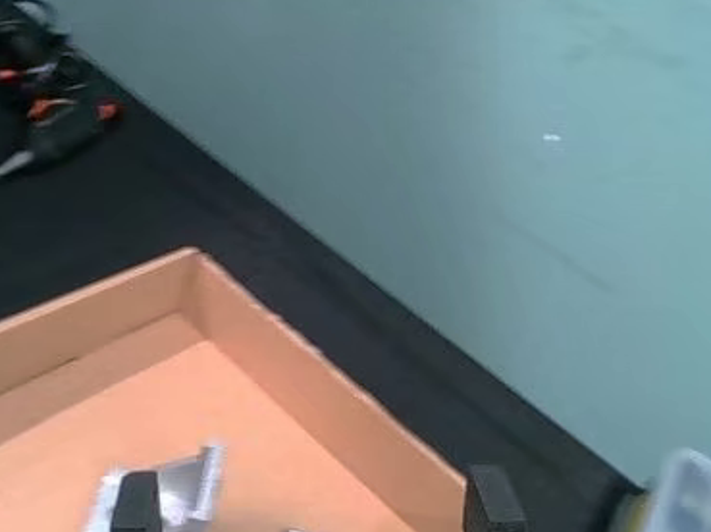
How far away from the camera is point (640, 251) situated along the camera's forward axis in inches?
26.16

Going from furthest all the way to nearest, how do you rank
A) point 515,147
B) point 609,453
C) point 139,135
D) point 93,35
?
point 93,35
point 609,453
point 515,147
point 139,135

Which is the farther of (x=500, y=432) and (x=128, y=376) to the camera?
(x=500, y=432)

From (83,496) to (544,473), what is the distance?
23.4cm

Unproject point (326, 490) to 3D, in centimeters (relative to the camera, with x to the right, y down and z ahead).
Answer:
(-1.3, 9.9, 34.1)

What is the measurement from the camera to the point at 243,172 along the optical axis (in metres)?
0.896

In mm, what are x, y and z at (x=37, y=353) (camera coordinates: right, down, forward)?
(-136, 38, 312)

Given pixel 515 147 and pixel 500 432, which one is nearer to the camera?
pixel 500 432

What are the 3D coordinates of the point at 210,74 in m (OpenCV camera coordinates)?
(-0.171, -0.228, 0.879)

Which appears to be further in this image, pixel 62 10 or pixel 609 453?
pixel 62 10

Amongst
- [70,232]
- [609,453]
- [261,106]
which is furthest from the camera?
[261,106]

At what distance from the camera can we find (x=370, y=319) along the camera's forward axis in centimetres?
44.8

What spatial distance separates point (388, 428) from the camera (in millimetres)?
337

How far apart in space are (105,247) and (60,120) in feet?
0.320

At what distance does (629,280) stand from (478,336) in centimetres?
16.3

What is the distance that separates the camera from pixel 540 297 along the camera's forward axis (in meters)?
0.730

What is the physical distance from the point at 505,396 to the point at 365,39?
432 millimetres

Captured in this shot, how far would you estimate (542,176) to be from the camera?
69.0cm

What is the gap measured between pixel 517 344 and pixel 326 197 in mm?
251

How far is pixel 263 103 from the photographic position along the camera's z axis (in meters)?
0.847

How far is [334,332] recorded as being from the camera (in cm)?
42.7

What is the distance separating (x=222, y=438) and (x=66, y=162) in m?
0.216

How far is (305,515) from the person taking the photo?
12.85 inches
